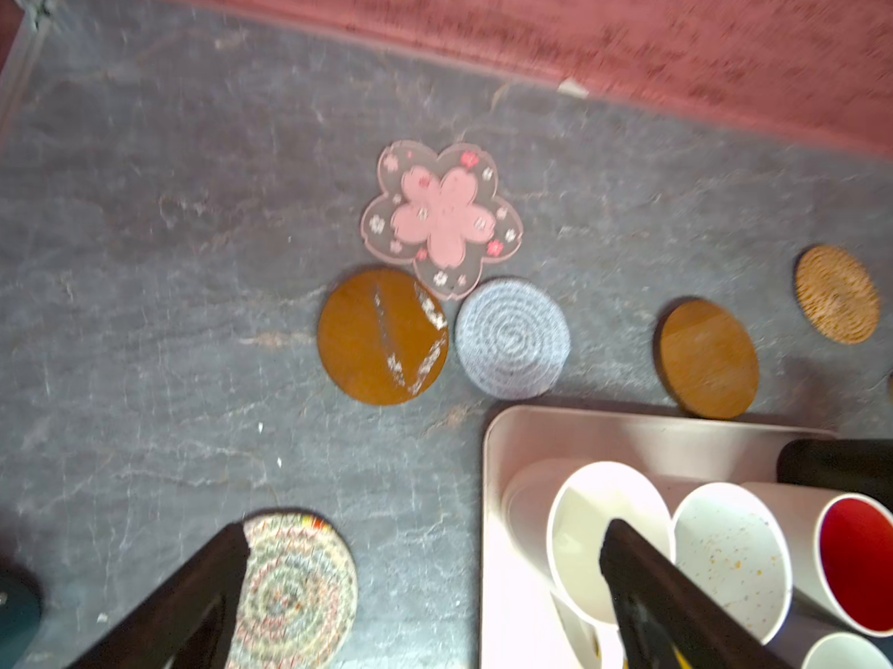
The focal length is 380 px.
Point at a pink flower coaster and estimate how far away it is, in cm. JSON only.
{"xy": [437, 221], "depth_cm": 36.5}
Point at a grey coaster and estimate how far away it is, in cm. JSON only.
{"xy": [510, 325], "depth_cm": 35.3}
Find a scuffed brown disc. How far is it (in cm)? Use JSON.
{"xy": [380, 323], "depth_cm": 32.3}
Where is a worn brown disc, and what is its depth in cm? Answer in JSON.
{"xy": [708, 364], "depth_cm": 37.1}
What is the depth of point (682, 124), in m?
0.455
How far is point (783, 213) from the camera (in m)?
0.450
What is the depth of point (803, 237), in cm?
44.7
